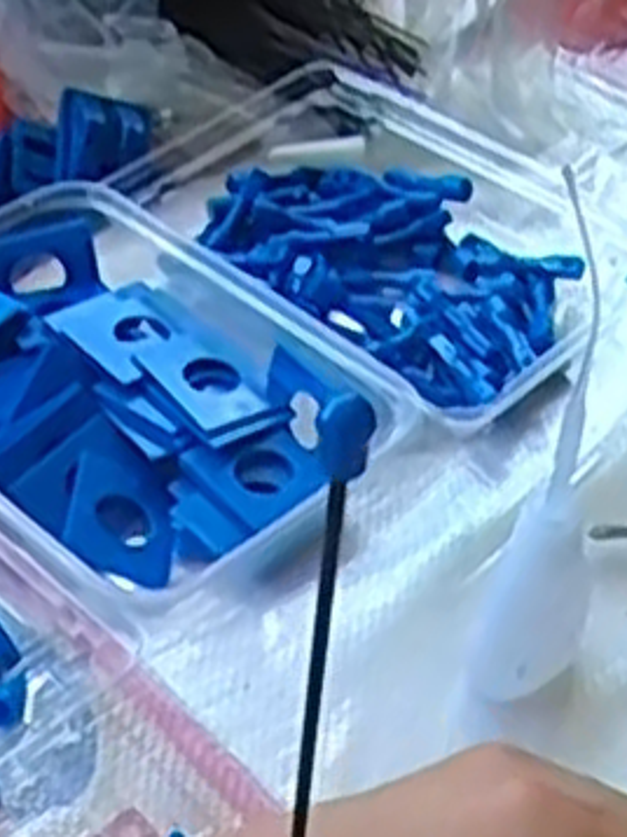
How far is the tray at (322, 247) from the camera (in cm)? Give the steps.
Edges: (174, 137), (575, 357)
True size: about 16.0 cm
Size in the image = sqrt((575 - 174)^2 + (357 - 137)^2) = 457 px
Focal length: about 1490 px
Distance from the camera = focal length * true size / size in the image = 1490 * 16.0 / 457 = 52.2 cm
